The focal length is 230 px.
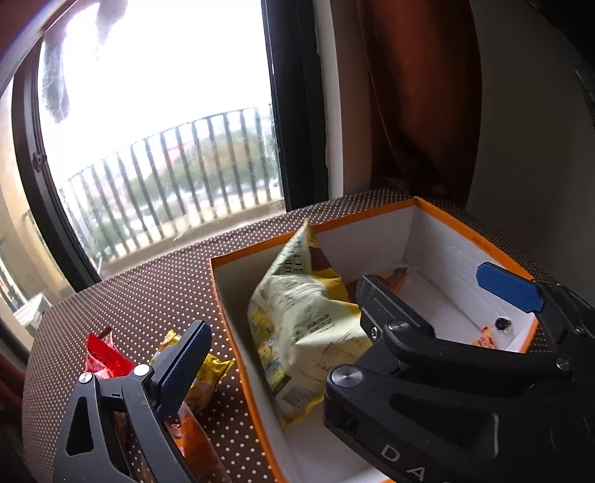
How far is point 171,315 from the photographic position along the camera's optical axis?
336mm

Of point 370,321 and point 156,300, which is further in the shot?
point 156,300

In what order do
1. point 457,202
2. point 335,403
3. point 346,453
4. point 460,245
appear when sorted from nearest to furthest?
point 335,403 → point 346,453 → point 460,245 → point 457,202

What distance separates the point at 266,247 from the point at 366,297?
0.20 metres

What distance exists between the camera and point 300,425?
0.21 m

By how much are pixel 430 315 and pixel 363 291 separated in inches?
10.48

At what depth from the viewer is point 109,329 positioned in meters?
0.31

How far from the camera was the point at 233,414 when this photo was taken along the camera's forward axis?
223 millimetres

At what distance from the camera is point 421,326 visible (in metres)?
0.07

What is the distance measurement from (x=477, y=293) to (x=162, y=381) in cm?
37.4

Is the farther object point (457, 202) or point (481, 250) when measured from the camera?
point (457, 202)

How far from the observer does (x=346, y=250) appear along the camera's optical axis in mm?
333

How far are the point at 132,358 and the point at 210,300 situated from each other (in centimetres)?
17.5

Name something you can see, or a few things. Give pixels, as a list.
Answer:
- dotted brown tabletop (148,290)
- orange packet (193,442)
- red packet (104,352)
- yellow packet (208,371)

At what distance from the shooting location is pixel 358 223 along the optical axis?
1.042 feet

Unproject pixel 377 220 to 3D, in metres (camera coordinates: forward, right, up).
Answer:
(0.327, 0.118, 0.066)

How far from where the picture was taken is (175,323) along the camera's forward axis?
1.063 ft

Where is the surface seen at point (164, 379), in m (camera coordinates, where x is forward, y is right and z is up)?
(0.066, -0.050, -0.043)
